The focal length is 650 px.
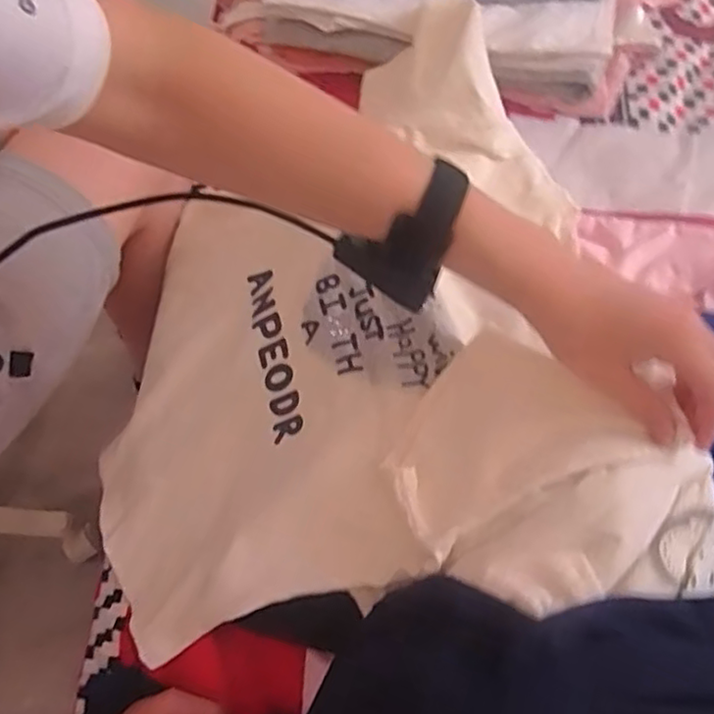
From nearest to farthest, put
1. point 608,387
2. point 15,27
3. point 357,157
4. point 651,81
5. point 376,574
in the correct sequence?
point 15,27, point 357,157, point 608,387, point 376,574, point 651,81

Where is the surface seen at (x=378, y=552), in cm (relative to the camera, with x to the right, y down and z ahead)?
(1.5, 13.6, 44.3)

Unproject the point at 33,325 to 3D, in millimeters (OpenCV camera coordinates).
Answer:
(-251, -24, 509)

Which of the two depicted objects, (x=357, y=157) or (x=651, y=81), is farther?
(x=651, y=81)

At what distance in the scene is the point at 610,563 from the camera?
387mm

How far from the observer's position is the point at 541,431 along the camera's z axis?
16.67 inches

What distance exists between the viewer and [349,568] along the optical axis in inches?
17.64

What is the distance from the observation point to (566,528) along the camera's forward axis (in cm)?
39.6

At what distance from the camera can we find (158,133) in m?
0.337

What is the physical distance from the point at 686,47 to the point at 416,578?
60.8cm

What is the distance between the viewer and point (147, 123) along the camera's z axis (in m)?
0.331

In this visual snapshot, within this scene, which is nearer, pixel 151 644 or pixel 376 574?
pixel 376 574

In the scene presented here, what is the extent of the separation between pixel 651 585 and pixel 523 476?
10.1 centimetres

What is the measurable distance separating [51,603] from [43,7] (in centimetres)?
87.7

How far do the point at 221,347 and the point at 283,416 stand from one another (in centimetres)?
9.6

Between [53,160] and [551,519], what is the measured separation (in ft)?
1.509

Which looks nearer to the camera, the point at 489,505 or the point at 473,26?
the point at 489,505

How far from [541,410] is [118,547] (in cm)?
36.6

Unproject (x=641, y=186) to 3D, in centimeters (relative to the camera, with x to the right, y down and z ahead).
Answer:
(27.5, -16.3, 63.5)

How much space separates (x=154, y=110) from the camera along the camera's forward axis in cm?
32.7

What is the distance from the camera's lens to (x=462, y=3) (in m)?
0.602

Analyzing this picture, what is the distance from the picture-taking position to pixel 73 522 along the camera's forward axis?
90.3 cm

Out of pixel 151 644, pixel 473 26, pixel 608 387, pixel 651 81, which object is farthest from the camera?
pixel 651 81
